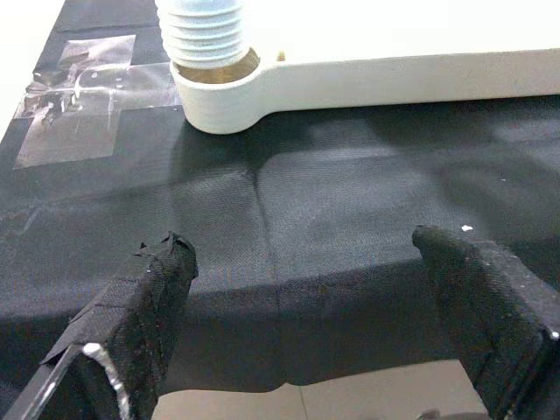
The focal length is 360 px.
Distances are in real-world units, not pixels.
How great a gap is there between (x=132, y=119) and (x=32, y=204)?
84 millimetres

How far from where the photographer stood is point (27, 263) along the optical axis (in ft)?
0.600

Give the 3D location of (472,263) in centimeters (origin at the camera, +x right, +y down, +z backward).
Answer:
(4.2, 1.2, -7.9)

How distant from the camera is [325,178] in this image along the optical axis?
21.4 centimetres

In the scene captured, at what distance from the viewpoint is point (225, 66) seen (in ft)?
0.658

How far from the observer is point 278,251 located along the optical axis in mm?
187

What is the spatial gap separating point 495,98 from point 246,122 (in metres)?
0.179

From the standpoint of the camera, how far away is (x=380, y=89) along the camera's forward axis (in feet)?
0.758

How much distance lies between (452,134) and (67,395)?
0.247 meters

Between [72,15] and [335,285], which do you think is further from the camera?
[72,15]

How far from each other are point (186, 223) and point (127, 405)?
0.445 ft

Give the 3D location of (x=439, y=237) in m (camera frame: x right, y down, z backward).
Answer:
(0.041, 0.007, -0.094)

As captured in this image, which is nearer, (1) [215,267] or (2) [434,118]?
(1) [215,267]

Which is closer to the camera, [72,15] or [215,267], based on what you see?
[215,267]

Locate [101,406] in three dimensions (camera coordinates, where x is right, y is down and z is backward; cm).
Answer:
(-3.2, 3.4, -6.3)

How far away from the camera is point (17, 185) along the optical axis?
0.695 ft

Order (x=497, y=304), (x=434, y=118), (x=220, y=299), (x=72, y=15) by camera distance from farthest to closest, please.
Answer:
(x=72, y=15) → (x=434, y=118) → (x=220, y=299) → (x=497, y=304)

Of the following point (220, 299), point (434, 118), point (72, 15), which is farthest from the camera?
point (72, 15)

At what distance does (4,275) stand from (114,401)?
0.158m

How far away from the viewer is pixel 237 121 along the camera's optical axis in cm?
22.7

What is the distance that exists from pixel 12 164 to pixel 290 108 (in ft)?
0.587

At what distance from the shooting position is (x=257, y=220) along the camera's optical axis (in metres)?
0.197

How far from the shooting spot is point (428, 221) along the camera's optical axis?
19.7 cm
